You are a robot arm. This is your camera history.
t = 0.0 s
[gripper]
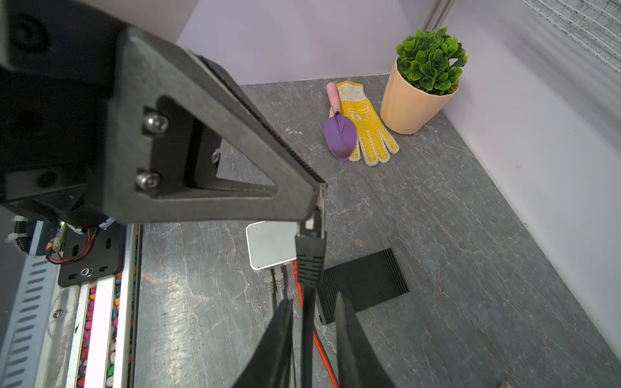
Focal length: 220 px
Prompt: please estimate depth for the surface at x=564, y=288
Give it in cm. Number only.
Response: 40.1

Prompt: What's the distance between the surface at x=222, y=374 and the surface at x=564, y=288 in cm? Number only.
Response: 59.4

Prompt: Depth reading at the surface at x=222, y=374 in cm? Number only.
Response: 27.9

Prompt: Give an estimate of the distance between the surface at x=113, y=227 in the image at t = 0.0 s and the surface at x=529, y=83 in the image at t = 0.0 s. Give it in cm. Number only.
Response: 78.7

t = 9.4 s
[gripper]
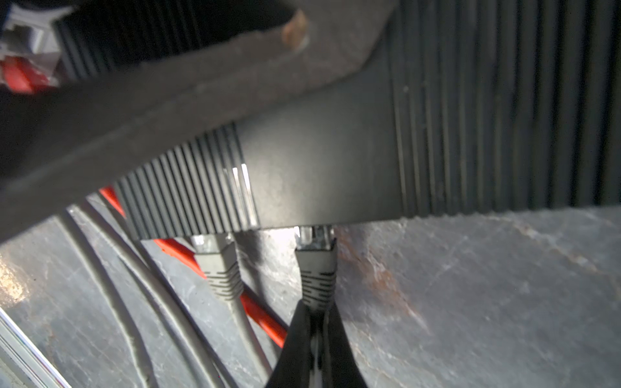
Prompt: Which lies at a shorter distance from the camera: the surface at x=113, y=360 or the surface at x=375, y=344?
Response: surface at x=375, y=344

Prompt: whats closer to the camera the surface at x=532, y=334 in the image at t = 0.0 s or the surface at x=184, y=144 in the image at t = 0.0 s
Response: surface at x=184, y=144 in the image at t = 0.0 s

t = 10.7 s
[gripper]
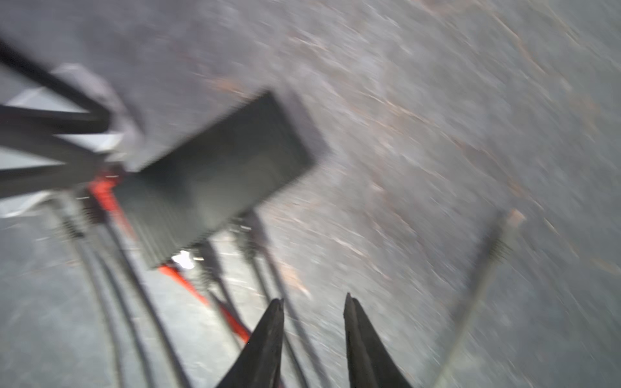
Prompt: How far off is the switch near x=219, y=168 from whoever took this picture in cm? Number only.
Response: 16.1

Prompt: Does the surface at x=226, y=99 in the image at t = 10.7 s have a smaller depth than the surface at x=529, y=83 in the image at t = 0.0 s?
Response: Yep.

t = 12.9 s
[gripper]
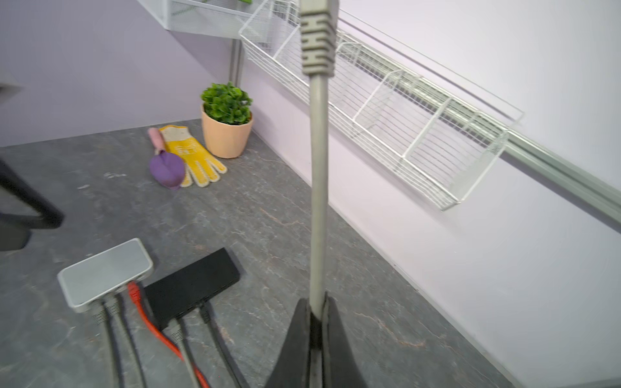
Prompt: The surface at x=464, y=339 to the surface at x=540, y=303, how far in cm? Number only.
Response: 17.8

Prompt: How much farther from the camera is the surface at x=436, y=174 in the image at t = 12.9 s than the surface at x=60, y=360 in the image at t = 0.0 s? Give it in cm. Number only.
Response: 22.8

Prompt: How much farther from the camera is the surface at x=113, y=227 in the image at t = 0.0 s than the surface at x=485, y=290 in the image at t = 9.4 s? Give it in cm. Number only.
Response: 25.6

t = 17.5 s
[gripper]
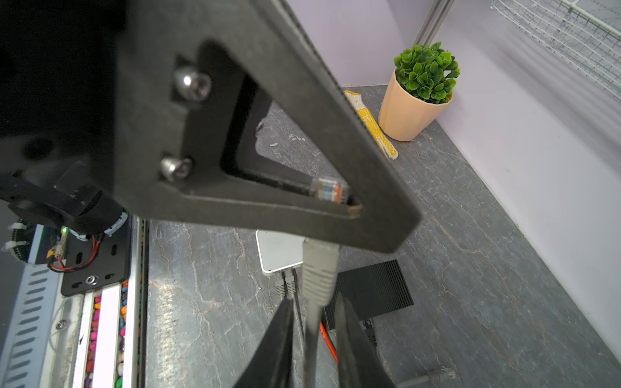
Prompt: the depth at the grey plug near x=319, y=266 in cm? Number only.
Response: 7.3

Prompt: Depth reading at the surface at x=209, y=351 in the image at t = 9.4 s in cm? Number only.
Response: 12.8

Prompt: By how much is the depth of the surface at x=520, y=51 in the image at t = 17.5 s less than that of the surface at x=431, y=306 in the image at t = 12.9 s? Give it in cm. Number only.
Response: 10.8

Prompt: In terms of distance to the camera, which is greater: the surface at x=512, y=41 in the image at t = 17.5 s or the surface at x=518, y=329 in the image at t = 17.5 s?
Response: surface at x=512, y=41 in the image at t = 17.5 s

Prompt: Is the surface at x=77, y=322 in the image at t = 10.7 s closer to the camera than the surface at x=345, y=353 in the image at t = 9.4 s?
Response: Nope.

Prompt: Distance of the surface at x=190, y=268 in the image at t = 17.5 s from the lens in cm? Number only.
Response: 32.7

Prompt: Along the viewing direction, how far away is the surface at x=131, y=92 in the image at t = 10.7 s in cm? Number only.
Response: 18.9

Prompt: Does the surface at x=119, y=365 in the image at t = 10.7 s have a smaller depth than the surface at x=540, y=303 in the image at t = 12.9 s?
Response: Yep.

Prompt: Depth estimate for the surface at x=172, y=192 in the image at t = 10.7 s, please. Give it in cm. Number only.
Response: 16.0

